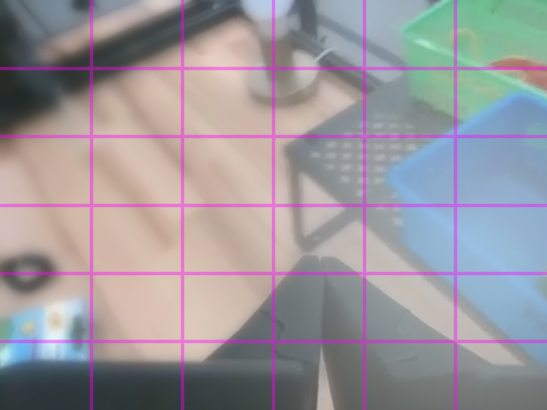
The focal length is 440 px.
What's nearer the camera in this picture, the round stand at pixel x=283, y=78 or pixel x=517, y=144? pixel x=517, y=144
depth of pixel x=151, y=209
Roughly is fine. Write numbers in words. four hundred eighty-six millimetres
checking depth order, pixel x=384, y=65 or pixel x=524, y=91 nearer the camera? pixel x=524, y=91
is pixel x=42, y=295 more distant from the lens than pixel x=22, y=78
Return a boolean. false
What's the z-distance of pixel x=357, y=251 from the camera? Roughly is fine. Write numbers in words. four hundred twenty-one millimetres
